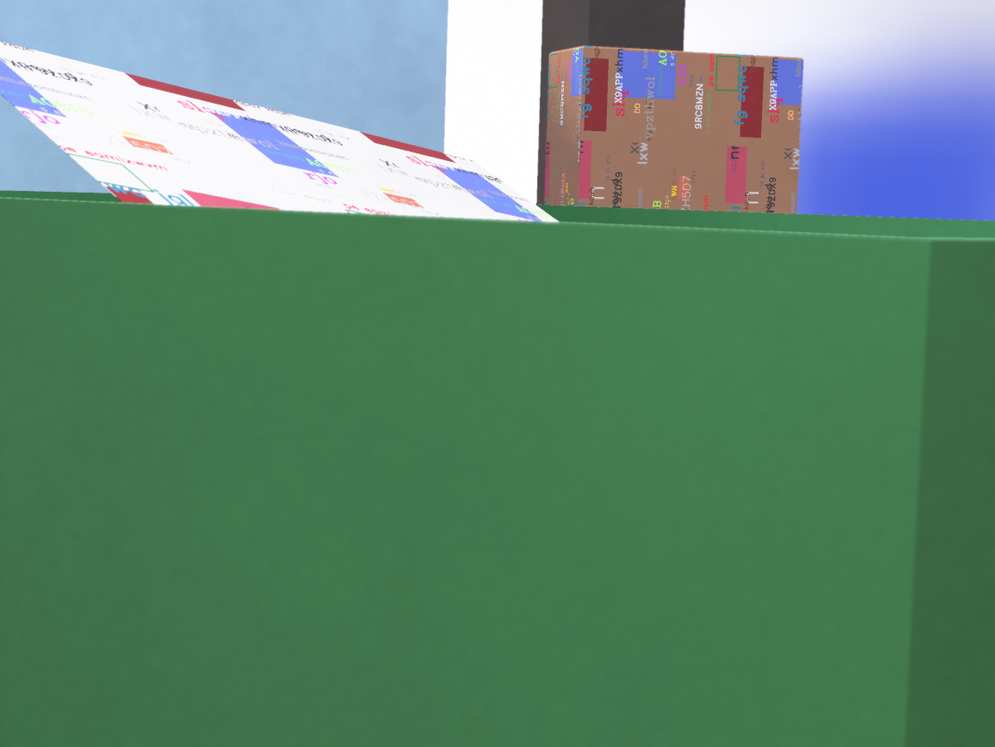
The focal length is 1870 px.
Prompt: What is the true 3D distance from the spot at pixel <646, 559> to the spot at pixel <737, 394>?
Response: 2.6 cm

Prompt: how far between the spot at pixel <354, 444> and the spot at pixel <93, 559>
Response: 7.6 cm

Prompt: How far is the spot at pixel <848, 671> from where the picture was taken?
Response: 21.2 cm

Prompt: Guess how far the spot at pixel <264, 325> is from the lens.
Response: 28.8 cm

Prompt: how far behind the spot at pixel <93, 559>, depth-wise, is the spot at pixel <604, 168>?
Response: 42.2 cm

Prompt: what's the real distance the spot at pixel <848, 671> to the spot at pixel <604, 168>
Response: 54.8 cm

Prompt: Do you think the spot at pixel <354, 444> or the spot at pixel <737, 394> is closer to the camera?
Response: the spot at pixel <737, 394>

